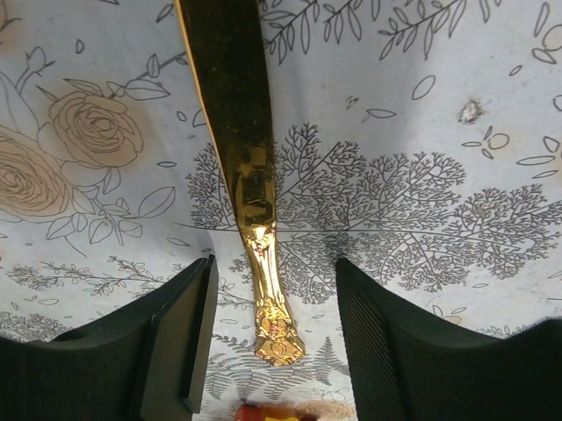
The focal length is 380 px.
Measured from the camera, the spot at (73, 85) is 10.2 cm away.
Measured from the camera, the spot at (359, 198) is 12.5 cm away.
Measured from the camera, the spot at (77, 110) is 10.8 cm away.
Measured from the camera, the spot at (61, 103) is 10.6 cm away.
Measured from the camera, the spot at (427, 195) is 12.2 cm away.
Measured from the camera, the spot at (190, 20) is 8.8 cm away.
